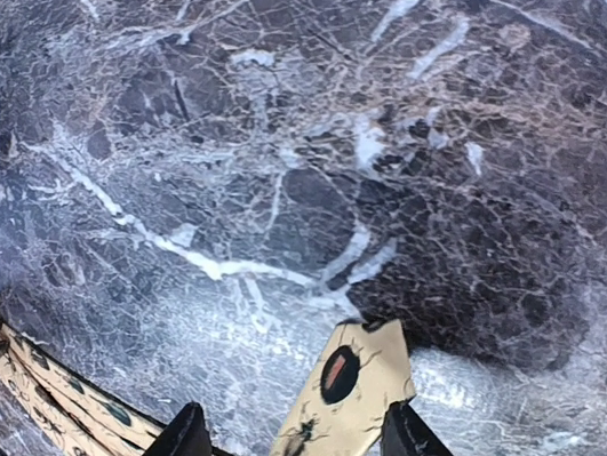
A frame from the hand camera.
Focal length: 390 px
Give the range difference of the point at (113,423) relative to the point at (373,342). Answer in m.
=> 0.070
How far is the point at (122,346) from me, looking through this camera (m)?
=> 0.168
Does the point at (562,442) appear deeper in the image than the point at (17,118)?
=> No
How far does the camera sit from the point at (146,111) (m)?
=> 0.137
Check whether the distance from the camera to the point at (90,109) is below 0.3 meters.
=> Yes
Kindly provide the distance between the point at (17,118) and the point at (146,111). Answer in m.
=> 0.109
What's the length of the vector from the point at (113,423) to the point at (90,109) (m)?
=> 0.167
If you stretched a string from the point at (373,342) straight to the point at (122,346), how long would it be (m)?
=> 0.123
